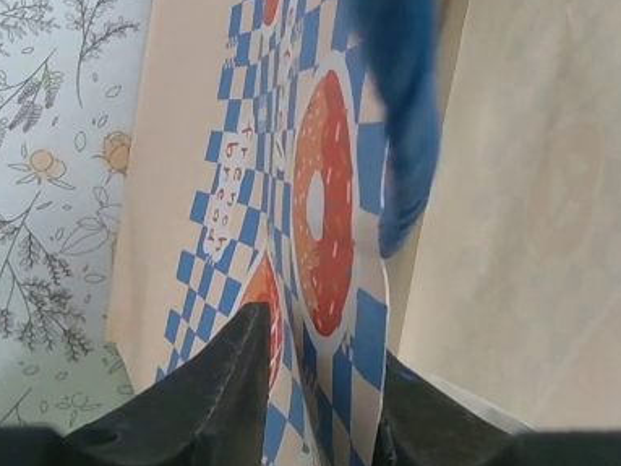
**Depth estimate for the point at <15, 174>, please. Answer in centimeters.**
31.7

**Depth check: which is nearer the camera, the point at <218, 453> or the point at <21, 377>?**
point at <218, 453>

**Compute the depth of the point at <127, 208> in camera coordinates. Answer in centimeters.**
33.3

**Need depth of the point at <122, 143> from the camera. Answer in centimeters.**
33.2

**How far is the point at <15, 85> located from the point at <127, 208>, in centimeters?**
8.1

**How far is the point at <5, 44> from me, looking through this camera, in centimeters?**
31.2

